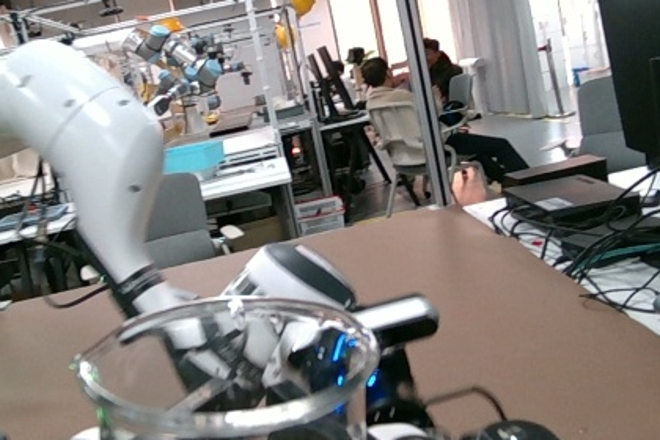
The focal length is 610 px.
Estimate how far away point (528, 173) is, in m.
1.453
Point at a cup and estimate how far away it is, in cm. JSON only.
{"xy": [228, 398], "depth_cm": 13.6}
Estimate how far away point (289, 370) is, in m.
0.138
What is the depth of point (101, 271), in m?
0.531
